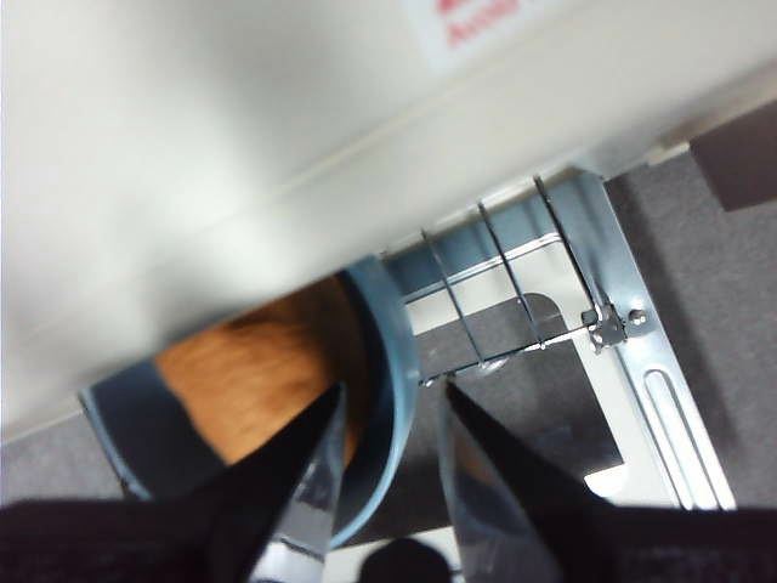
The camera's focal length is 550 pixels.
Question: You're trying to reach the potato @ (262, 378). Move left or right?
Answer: Left

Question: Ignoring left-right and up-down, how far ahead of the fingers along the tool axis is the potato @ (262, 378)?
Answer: 0.024 m

